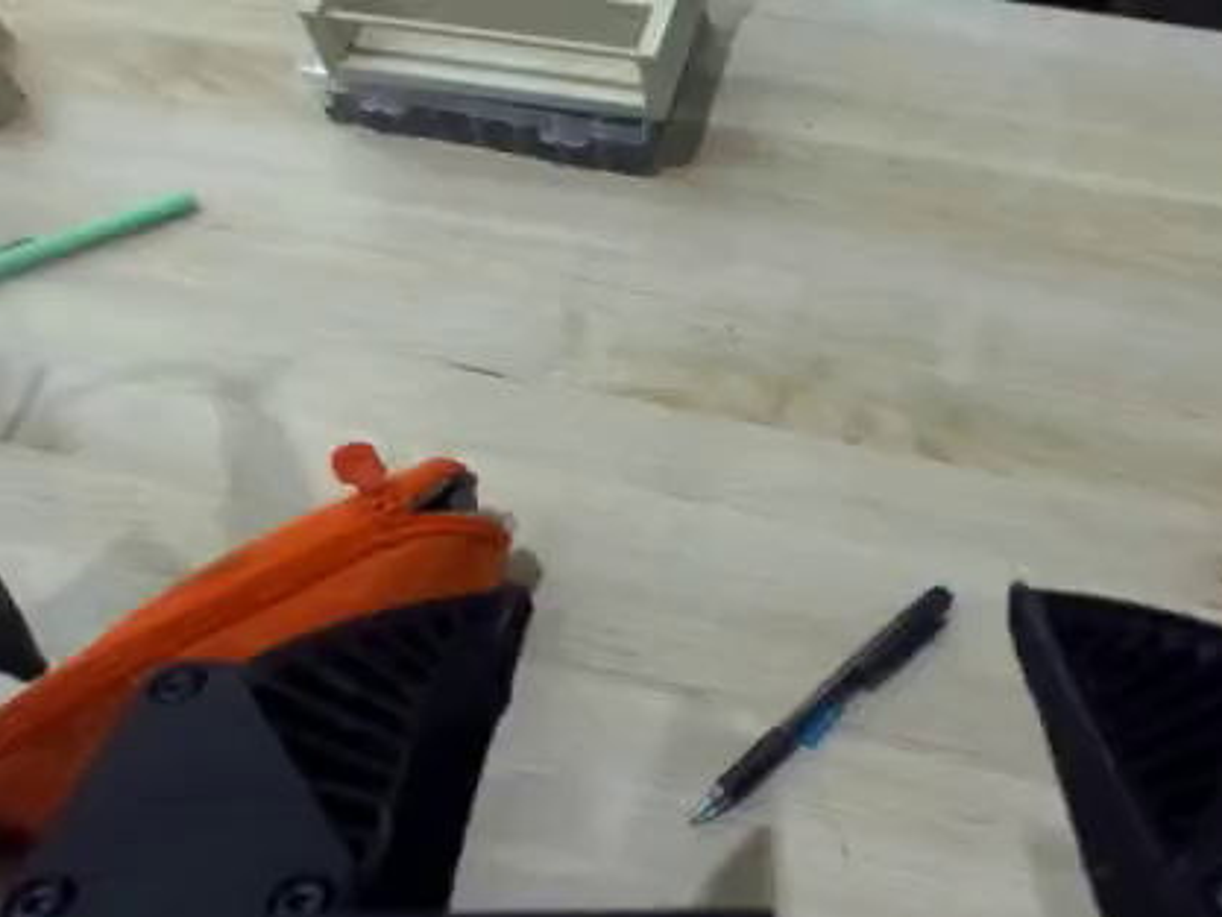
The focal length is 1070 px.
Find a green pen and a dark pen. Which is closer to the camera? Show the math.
Green pen: at (63, 241), depth ≈ 55.8 cm
Dark pen: at (833, 698), depth ≈ 44.4 cm
Comparison: 44.4 < 55.8
Closer: dark pen
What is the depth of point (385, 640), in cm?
15.7
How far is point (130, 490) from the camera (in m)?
0.502
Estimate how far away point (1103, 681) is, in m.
0.148
